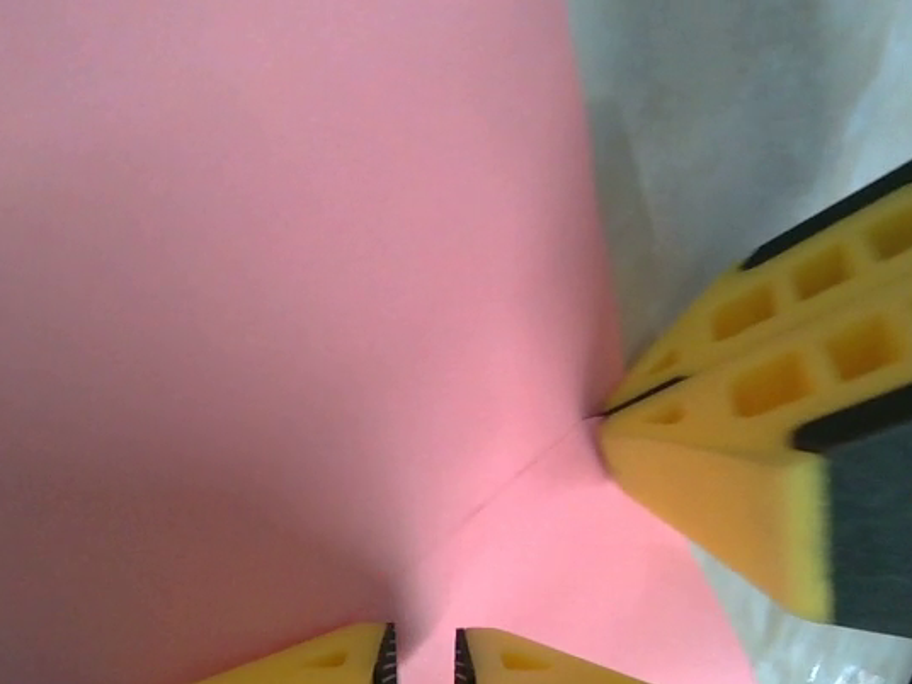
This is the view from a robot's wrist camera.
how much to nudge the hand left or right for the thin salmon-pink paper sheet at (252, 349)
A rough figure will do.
My estimate is 2 centimeters to the left.
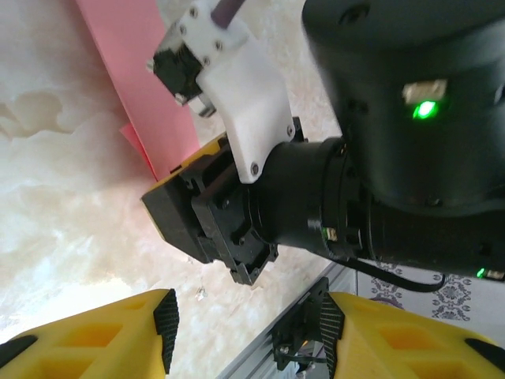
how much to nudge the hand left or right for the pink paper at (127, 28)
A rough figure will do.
My estimate is 10 centimeters to the left.
